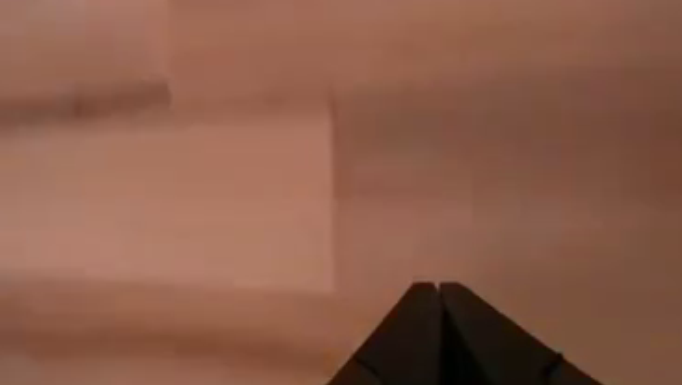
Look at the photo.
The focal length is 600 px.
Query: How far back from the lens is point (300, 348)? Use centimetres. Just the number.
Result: 14.1
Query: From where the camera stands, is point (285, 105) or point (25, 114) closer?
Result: point (285, 105)
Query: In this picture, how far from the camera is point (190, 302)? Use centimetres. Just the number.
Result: 16.0
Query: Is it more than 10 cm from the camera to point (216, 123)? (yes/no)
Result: yes
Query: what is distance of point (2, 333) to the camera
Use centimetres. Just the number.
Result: 20.5
